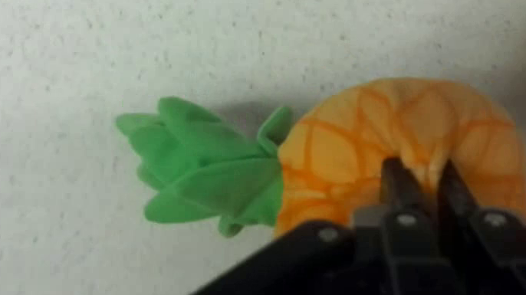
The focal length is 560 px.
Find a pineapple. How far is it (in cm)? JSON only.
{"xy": [285, 178], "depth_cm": 18.2}
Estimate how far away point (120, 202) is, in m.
0.306
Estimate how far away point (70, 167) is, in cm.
29.6
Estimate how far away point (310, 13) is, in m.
0.288
